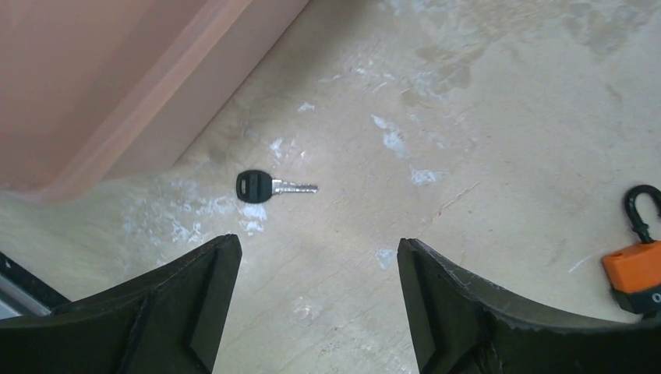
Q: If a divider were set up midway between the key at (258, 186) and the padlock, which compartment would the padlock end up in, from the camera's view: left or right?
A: right
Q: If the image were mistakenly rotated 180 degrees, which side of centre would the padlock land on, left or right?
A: left
